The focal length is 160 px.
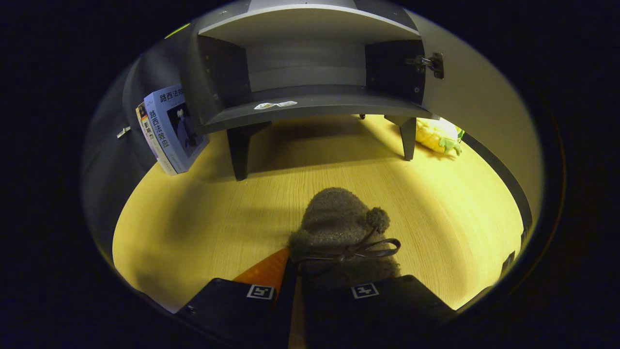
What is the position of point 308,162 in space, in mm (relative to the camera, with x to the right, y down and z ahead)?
(-9, -37, 278)

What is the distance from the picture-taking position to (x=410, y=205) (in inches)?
7.58

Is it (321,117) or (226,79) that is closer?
(226,79)

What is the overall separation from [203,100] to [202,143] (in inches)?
11.14

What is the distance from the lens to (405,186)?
0.722ft

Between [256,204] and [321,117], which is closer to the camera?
[256,204]

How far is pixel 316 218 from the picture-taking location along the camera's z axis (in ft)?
0.508

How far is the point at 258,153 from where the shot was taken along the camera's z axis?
1.025 ft

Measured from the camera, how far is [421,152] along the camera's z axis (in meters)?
0.291

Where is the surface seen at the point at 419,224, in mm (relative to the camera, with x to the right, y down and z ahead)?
(139, 65, 169)

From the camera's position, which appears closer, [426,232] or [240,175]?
[426,232]

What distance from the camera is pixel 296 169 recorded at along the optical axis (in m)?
0.264

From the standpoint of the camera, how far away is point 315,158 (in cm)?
28.6

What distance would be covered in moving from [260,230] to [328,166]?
158mm

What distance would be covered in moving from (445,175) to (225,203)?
39.7 centimetres

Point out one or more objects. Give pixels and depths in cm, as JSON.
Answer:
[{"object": "wooden floor", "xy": [204, 228], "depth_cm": 18.0}, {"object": "shoe cabinet", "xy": [305, 102], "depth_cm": 18.2}]

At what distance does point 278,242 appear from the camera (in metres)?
0.168

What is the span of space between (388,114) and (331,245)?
0.647 ft
